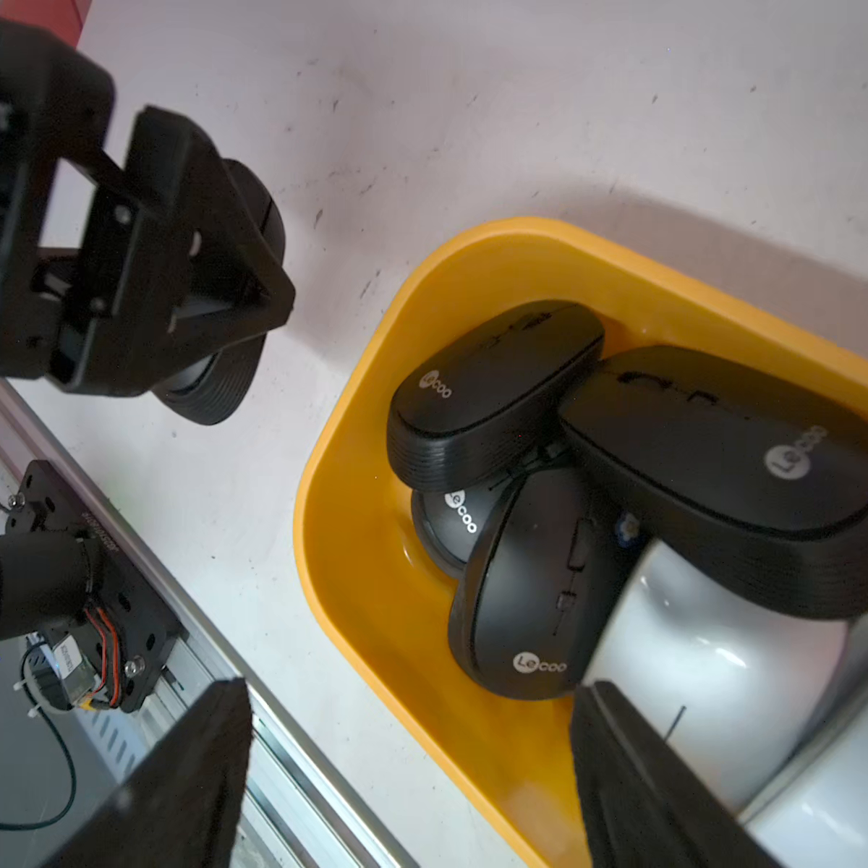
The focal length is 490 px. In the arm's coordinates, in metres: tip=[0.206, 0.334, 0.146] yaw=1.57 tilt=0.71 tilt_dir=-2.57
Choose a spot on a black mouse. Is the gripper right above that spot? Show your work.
Black mouse: pixel (749, 471)
Going straight down, the gripper lands at: (528, 614)
Gap right in the image ≈ 0.066 m
Gap up in the image ≈ 0.045 m
Image right, in the arm's axes = (cos(yaw), sin(yaw)) = (cos(1.57), sin(1.57)) = (0.001, 1.000)
Image up, in the arm's axes = (-sin(yaw), cos(yaw)) = (-1.000, 0.001)
Move = gap right · image right + gap up · image up = 0.066 · (0.001, 1.000) + 0.045 · (-1.000, 0.001) = (-0.045, 0.066) m
New position = tip + move = (0.206, 0.334) + (-0.045, 0.066) = (0.161, 0.400) m
Distance to move = √((-0.045)² + 0.066²) = 0.080 m
Lined up (within 0.02 m)? 0.080 ≥ 0.02, so no
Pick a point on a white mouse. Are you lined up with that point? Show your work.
White mouse: pixel (720, 667)
Going straight down, the gripper lands at: (528, 614)
Gap right in the image ≈ 0.059 m
Gap up in the image ≈ -0.009 m
Image right, in the arm's axes = (cos(yaw), sin(yaw)) = (cos(1.57), sin(1.57)) = (0.001, 1.000)
Image up, in the arm's axes = (-sin(yaw), cos(yaw)) = (-1.000, 0.001)
Move = gap right · image right + gap up · image up = 0.059 · (0.001, 1.000) + (-0.009) · (-1.000, 0.001) = (0.009, 0.059) m
New position = tip + move = (0.206, 0.334) + (0.009, 0.059) = (0.215, 0.393) m
Distance to move = √(0.009² + 0.059²) = 0.060 m
Lined up (within 0.02 m)? 0.060 ≥ 0.02, so no
